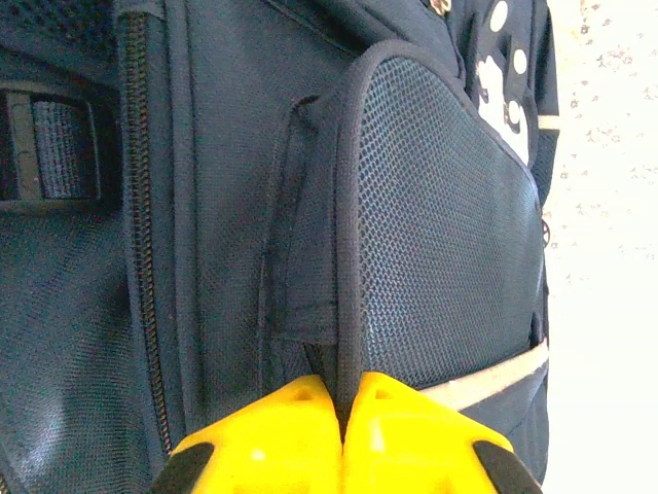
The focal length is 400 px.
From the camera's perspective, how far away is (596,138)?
25.00 inches

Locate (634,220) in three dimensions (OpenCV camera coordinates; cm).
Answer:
(46.9, -4.0, 60.6)

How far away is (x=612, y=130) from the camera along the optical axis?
621mm

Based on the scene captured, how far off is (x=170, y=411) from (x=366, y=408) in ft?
0.203

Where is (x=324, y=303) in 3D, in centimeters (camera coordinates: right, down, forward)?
(0.0, 1.2, 8.9)

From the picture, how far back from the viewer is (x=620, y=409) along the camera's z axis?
2.055 ft

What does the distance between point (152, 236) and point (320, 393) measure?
0.193 feet

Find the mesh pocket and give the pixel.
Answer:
(442,226)

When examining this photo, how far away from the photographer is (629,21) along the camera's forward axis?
1.980ft

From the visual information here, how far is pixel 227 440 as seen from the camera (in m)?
0.063

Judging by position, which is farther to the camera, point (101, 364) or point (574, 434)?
point (574, 434)

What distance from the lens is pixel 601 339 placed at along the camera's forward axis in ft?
2.091

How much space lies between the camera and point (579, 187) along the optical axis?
2.139ft

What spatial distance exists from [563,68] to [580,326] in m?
0.401

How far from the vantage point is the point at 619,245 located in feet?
2.031

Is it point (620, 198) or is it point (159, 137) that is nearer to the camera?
point (159, 137)

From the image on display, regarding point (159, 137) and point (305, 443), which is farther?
point (159, 137)

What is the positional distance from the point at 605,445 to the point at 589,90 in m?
0.569
